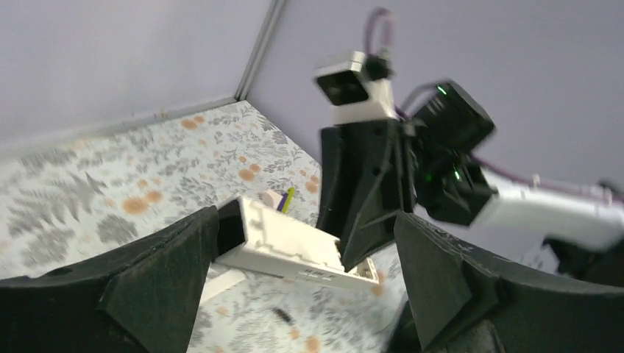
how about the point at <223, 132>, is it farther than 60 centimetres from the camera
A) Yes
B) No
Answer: A) Yes
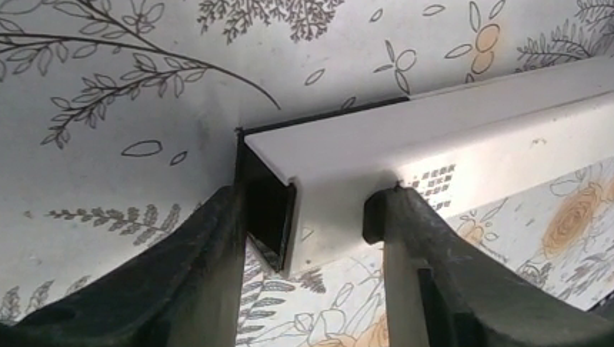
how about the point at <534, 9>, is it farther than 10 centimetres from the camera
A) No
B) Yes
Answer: B) Yes
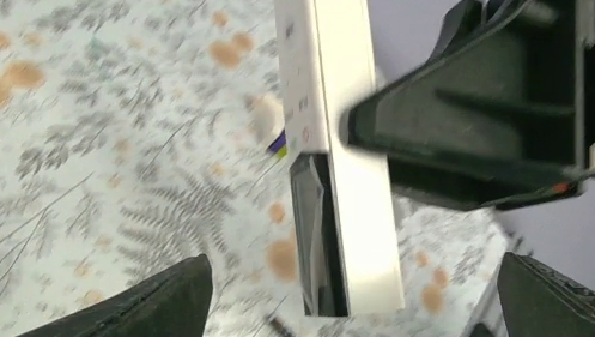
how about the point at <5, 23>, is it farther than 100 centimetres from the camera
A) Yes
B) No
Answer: B) No
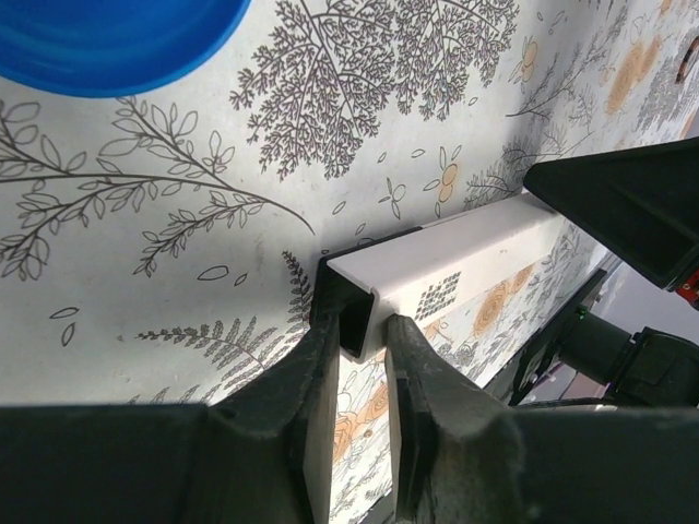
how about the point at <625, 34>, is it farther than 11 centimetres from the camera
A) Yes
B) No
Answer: A) Yes
